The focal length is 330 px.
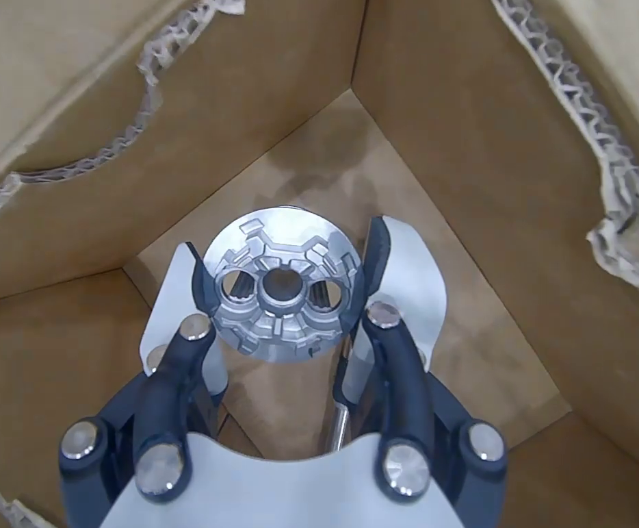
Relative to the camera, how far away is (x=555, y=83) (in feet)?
0.278

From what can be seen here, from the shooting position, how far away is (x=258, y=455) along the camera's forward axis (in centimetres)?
26.6

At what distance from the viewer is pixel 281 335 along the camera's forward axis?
118 mm

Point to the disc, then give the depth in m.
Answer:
(280, 292), 0.117 m

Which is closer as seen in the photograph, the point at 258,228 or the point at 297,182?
the point at 258,228

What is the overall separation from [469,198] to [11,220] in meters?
0.204

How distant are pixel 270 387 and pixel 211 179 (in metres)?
0.159

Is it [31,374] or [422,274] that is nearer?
[422,274]

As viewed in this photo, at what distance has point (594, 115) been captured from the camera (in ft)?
0.276

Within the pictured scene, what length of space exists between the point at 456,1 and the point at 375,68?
84mm

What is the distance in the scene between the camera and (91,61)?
0.080 meters

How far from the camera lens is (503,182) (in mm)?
142

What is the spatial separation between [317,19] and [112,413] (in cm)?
14.7

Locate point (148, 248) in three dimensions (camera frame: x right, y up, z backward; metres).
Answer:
(-0.131, 0.008, -0.243)

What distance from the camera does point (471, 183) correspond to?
168 millimetres

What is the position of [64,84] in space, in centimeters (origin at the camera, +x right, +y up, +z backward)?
(-7.1, 4.9, -8.1)

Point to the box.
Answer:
(486, 72)

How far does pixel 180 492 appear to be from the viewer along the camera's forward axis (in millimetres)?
58

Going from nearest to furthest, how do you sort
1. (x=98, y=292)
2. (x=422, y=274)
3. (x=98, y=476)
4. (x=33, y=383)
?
1. (x=98, y=476)
2. (x=422, y=274)
3. (x=33, y=383)
4. (x=98, y=292)
